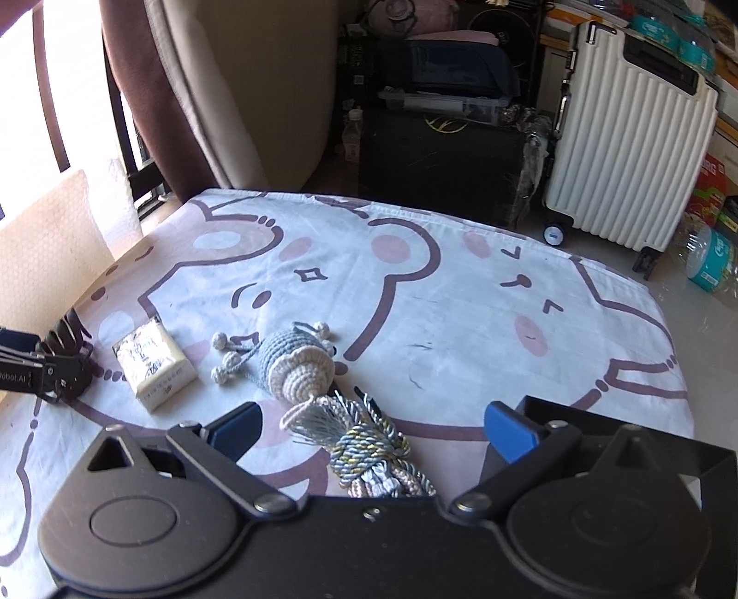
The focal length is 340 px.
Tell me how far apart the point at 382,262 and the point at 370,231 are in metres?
0.056

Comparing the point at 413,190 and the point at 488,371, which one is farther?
the point at 413,190

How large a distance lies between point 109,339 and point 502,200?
716 millimetres

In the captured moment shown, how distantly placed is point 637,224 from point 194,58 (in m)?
0.890

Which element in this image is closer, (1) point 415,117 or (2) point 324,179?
(1) point 415,117

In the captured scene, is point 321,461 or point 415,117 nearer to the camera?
point 321,461

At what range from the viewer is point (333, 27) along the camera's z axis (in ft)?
2.008

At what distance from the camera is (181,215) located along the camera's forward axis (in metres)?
0.439

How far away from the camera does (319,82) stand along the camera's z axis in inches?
25.31

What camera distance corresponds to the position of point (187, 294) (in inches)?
12.58

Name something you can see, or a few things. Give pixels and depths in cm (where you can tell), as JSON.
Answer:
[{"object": "braided tassel cord", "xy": [369, 449]}, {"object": "white ribbed suitcase", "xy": [632, 152], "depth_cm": 50.4}, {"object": "black box", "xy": [692, 461]}]

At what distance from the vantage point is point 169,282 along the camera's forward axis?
1.099 feet

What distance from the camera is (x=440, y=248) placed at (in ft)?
1.227

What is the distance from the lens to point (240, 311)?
0.303m

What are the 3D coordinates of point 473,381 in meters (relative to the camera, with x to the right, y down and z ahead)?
(0.075, 0.048, 0.258)

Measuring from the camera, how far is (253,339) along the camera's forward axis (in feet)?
0.917

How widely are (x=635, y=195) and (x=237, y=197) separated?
789mm

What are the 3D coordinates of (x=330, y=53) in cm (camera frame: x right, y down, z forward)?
(-11.0, -64.8, 64.3)
